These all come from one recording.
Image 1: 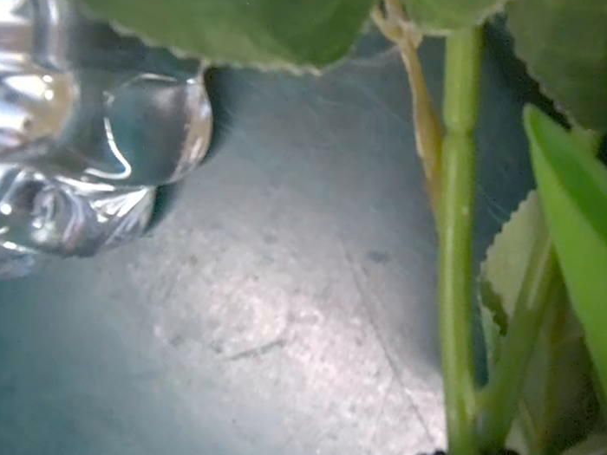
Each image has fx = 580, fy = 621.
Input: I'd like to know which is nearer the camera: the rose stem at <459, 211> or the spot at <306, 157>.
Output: the rose stem at <459, 211>
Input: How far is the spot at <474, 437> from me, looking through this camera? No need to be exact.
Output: 9 cm
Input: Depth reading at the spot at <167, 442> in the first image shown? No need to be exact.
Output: 14 cm
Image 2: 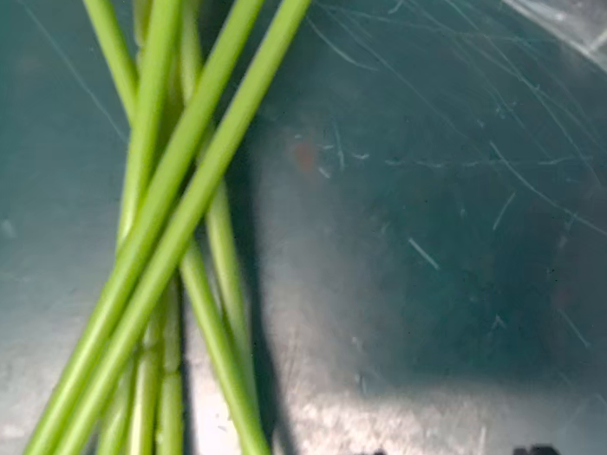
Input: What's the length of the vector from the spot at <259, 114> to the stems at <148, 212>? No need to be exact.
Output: 3 cm
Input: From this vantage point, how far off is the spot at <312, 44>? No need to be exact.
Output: 13 cm
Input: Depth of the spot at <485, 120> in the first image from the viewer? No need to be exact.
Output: 10 cm
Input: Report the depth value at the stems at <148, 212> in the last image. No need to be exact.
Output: 13 cm
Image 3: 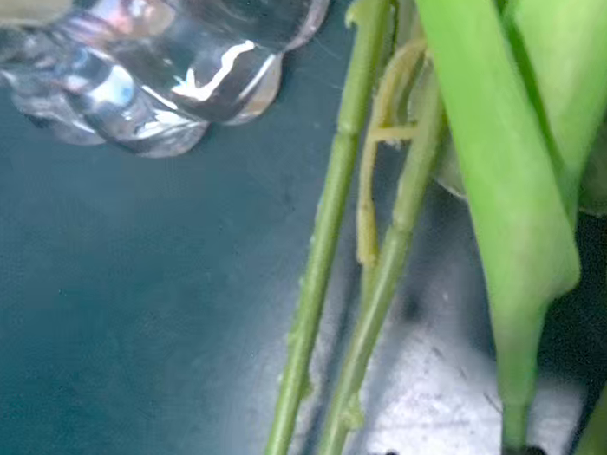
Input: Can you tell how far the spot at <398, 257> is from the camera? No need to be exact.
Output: 11 cm
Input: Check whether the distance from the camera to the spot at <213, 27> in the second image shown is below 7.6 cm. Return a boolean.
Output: false
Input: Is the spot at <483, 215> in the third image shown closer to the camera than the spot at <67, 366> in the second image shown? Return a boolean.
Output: true
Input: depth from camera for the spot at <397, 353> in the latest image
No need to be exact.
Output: 13 cm
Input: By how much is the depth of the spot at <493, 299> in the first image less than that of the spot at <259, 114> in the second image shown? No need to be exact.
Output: 4 cm
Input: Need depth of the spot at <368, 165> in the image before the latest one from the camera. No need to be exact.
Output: 14 cm
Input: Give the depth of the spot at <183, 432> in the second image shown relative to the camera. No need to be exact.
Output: 15 cm
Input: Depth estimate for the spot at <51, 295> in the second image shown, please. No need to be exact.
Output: 15 cm
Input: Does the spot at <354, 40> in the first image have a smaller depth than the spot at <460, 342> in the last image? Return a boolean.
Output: true
